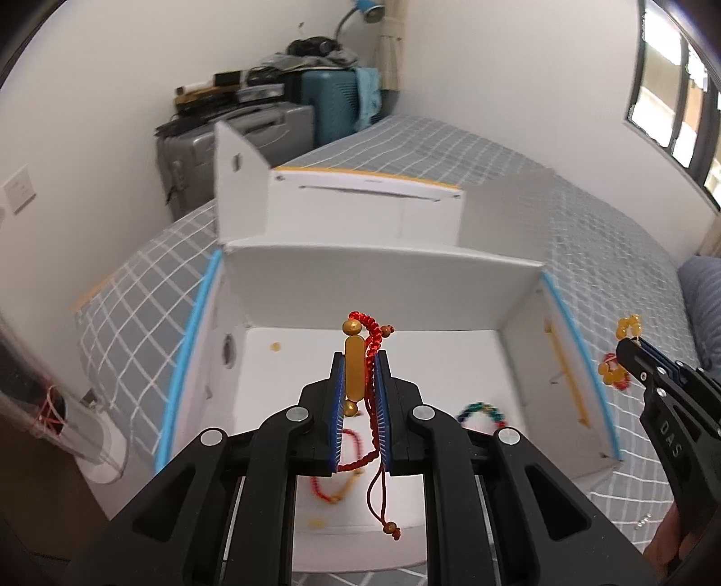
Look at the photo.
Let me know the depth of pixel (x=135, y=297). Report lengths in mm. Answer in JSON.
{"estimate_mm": 299}

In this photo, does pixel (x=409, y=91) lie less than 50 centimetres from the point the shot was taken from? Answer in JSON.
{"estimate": false}

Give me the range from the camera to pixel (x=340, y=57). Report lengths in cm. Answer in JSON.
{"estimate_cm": 71.1}

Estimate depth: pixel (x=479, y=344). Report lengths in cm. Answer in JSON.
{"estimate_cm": 32.7}

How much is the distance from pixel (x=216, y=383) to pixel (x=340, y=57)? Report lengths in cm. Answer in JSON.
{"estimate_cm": 105.1}

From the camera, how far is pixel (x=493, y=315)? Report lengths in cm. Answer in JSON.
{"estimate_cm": 31.8}

